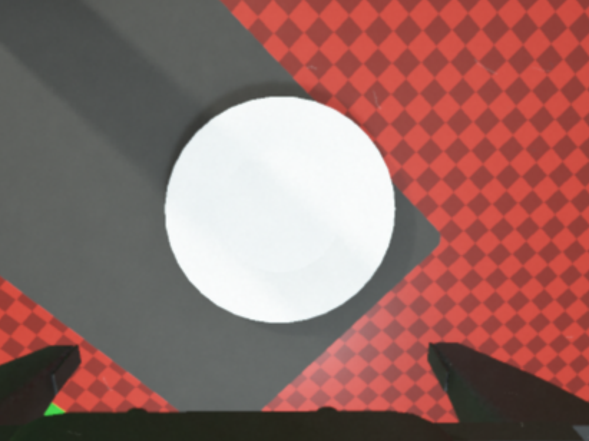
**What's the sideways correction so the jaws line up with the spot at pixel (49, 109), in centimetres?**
That's 16.2 centimetres left.

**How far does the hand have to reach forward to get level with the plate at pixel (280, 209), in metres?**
The plate at pixel (280, 209): 0.225 metres.

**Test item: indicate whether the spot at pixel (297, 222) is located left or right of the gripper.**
It's right for the spot at pixel (297, 222).

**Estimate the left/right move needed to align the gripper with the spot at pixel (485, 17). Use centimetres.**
Maybe 15.3 centimetres right.

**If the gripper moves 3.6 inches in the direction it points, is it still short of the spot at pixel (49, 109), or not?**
yep

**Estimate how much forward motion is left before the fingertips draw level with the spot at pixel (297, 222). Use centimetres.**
About 22.5 centimetres, forward only.

